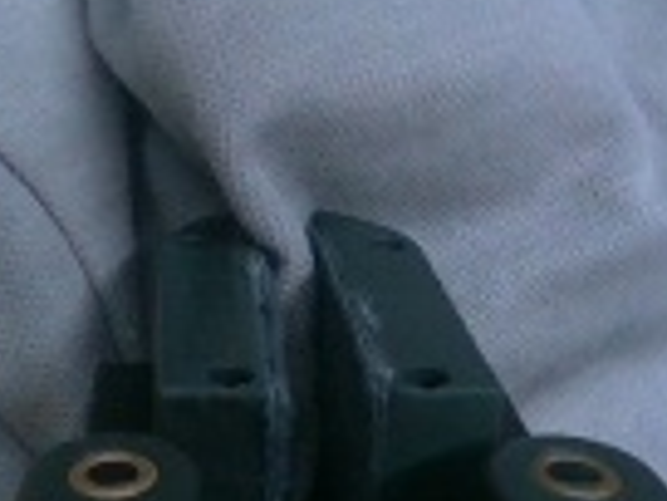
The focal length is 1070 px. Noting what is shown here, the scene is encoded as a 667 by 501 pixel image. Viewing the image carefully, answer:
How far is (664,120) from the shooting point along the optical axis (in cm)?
12.4

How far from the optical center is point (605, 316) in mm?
111

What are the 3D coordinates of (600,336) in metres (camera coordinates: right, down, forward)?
(0.026, 0.009, 0.112)

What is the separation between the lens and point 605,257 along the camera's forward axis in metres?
0.110

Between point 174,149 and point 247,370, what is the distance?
0.100 feet

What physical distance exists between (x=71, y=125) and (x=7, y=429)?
28 mm

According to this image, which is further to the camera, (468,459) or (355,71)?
(355,71)

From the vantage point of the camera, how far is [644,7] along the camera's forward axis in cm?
13.3

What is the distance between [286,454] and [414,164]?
0.032m

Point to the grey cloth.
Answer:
(512, 56)

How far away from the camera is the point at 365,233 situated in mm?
97

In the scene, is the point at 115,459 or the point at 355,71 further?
the point at 355,71

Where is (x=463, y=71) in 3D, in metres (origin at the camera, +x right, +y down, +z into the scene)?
(0.012, -0.017, 0.103)

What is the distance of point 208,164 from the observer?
3.78 inches

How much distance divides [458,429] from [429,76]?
0.038 m

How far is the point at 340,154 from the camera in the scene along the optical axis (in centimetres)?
9.9

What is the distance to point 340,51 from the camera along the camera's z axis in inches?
3.90
